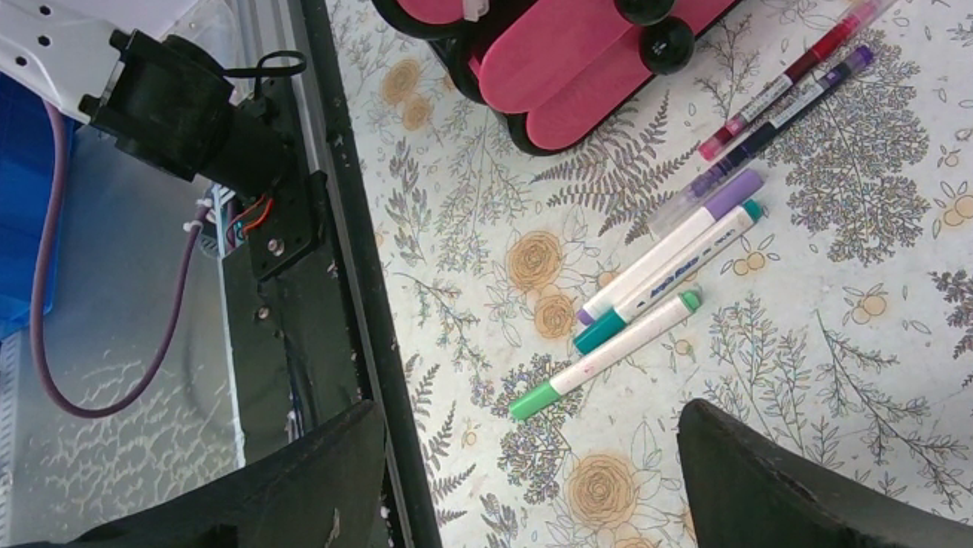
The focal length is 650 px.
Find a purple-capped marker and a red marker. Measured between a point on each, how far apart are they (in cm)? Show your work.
Purple-capped marker: at (735, 192), depth: about 34.3 cm
Red marker: at (832, 40), depth: about 33.8 cm
Difference in the image plane: about 9.4 cm
Depth difference = 34.3 - 33.8 = 0.5 cm
Total distance = sqrt(difference in the image plane^2 + depth difference^2) = sqrt(9.4^2 + 0.5^2) = 9.4 cm
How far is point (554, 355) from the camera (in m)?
0.38
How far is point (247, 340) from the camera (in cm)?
51.8
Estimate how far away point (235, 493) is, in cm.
9.0
